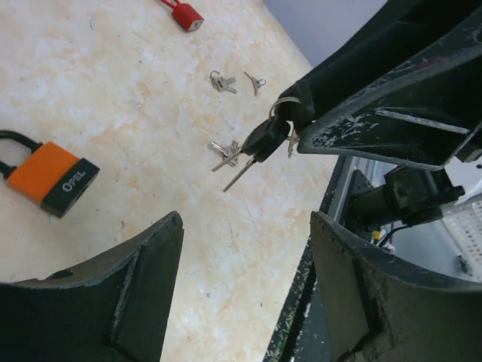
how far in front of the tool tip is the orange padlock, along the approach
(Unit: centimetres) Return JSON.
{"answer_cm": 5.2}

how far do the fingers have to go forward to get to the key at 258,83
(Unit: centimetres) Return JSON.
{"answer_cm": 34.3}

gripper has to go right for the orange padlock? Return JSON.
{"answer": false}

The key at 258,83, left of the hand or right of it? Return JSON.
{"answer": "right"}

